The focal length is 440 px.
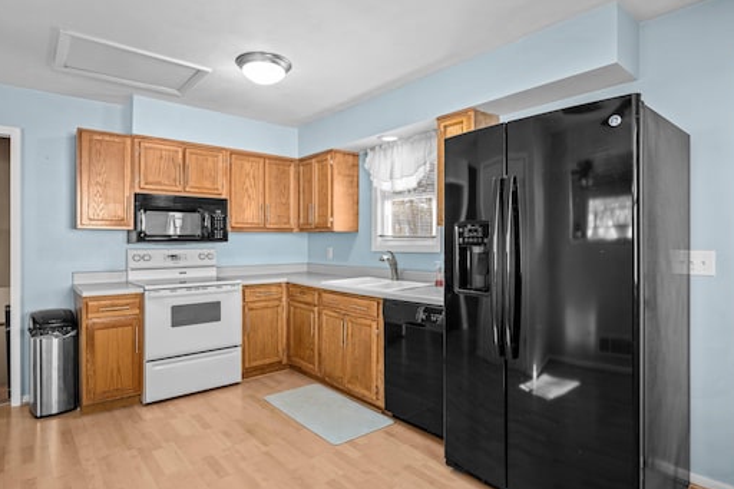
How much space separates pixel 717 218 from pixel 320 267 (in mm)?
3651

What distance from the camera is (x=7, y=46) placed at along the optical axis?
282 centimetres

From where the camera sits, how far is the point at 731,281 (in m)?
2.33

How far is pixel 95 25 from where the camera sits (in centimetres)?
255

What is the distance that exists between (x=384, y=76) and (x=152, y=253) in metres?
2.64

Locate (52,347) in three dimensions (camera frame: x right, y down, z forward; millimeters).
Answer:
(-2353, 768, 3266)

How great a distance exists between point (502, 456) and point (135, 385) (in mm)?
2807

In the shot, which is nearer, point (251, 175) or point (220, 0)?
point (220, 0)

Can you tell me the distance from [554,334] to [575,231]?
0.48 metres

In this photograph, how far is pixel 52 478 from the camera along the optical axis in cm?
244

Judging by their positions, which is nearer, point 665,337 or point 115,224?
point 665,337

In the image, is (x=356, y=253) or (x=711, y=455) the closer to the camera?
(x=711, y=455)

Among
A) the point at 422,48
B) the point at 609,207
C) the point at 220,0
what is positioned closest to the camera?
the point at 609,207

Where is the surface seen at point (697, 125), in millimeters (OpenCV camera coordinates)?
(1786, -646, 2411)

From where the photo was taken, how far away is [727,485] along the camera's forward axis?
2324 mm

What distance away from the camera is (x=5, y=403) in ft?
11.6

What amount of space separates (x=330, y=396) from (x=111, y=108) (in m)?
3.26

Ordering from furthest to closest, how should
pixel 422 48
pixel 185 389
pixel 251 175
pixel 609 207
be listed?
pixel 251 175 → pixel 185 389 → pixel 422 48 → pixel 609 207

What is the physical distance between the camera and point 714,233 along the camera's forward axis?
2.38 meters

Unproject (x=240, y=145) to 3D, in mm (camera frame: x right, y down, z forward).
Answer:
(-1332, -1039, 4567)

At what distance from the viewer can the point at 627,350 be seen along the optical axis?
1849 mm

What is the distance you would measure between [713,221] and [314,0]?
7.95ft

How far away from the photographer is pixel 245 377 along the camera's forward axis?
13.5 feet
